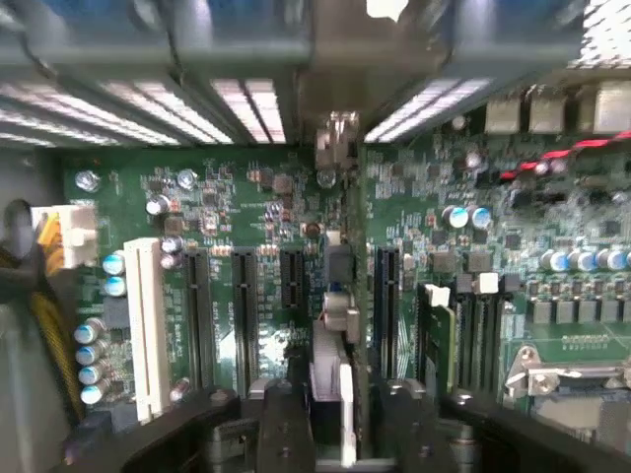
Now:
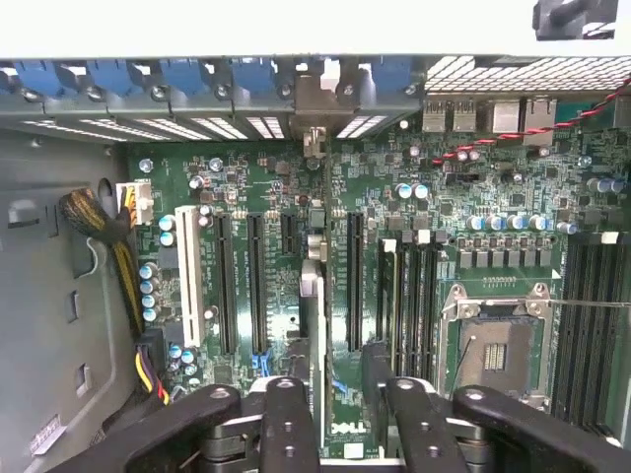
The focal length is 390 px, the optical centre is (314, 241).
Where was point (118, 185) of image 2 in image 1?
[36, 210]
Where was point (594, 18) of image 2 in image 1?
out of view
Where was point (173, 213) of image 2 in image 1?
[123, 249]
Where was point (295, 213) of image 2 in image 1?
[300, 248]
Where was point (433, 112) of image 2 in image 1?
[500, 106]
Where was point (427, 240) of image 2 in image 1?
[493, 289]
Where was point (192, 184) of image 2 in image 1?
[151, 208]
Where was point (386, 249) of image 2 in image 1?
[435, 302]
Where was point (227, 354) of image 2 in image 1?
hidden
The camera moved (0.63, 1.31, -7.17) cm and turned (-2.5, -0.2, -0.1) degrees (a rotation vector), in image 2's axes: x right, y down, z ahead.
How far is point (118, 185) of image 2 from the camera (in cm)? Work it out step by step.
Same point in image 1: (36, 210)
Lens distortion: small
Without the rotation = (36, 210) rotated by (2.5, 0.2, 0.1) degrees = (37, 192)
Disparity in x = 37 - 118 = -81 px
Pixels from centre = 37 - 314 = -277 px
Depth = (focal length * move right - pixels from centre * move ahead) / disparity = (390 * 0.63 - (-277) * (-7.17)) / (-81) = (245.7 - 1986.09) / (-81) = -1740.39 / (-81) = 21.5 cm
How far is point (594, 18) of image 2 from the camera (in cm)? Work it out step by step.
Same point in image 1: out of view, so can't triangulate
Estimated depth ~ 8.6 cm
